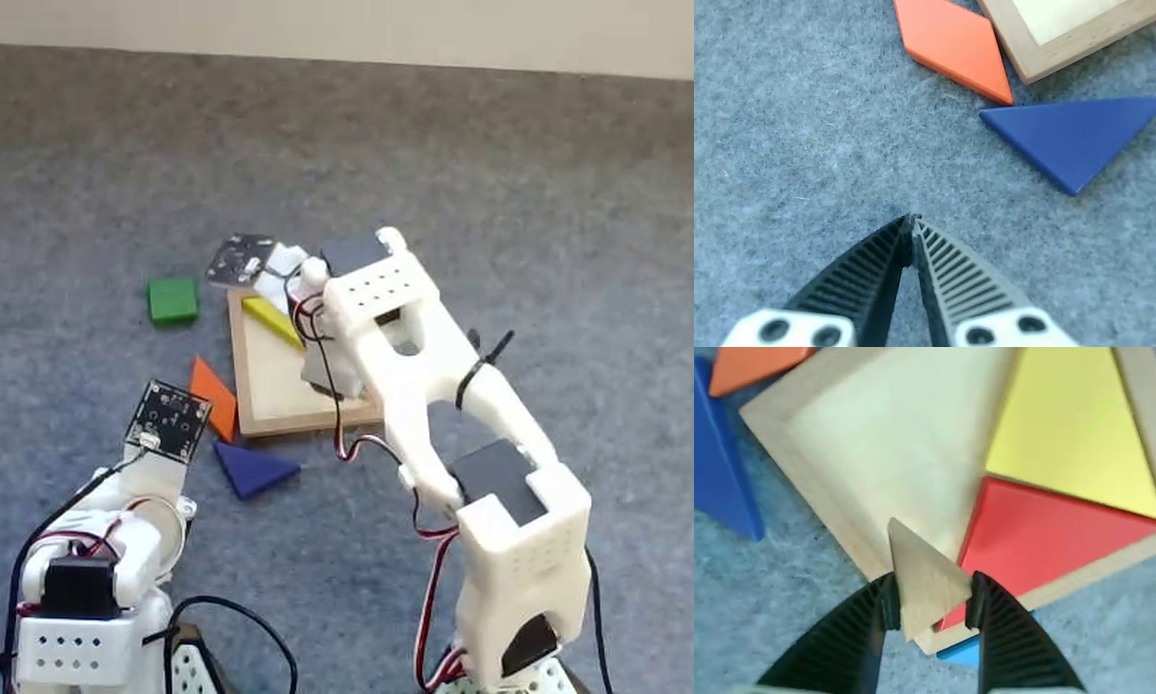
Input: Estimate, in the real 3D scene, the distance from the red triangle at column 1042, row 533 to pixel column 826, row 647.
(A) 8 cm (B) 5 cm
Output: (A) 8 cm
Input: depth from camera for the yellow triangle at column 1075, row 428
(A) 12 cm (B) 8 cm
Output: (A) 12 cm
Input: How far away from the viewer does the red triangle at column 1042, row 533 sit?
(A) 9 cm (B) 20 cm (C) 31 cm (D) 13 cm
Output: (D) 13 cm
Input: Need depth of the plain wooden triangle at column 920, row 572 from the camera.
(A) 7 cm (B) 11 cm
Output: (B) 11 cm
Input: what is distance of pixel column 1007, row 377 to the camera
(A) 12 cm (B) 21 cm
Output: (A) 12 cm
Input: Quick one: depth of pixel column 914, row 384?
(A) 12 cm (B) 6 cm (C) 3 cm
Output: (A) 12 cm
